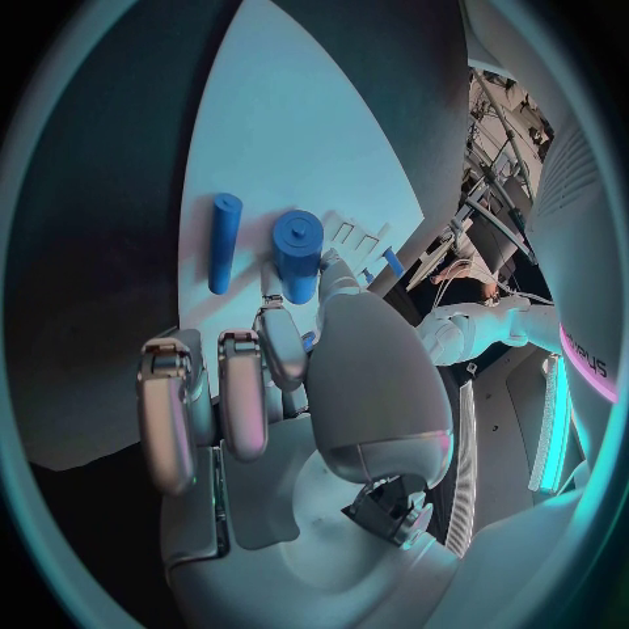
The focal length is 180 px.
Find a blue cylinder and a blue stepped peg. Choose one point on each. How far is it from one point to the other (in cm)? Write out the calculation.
Blue cylinder: at (224, 241), depth ≈ 8.4 cm
Blue stepped peg: at (298, 250), depth ≈ 10.5 cm
Gap in the image plane ≈ 3.7 cm
Depth gap = 10.5 − 8.4 = 2.1 cm
Total distance = √(gap in the image plane² + depth gap²) = √(3.7² + 2.1²) = 4.3 cm
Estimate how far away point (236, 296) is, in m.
0.144
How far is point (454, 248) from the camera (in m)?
1.146
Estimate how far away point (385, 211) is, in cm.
19.0
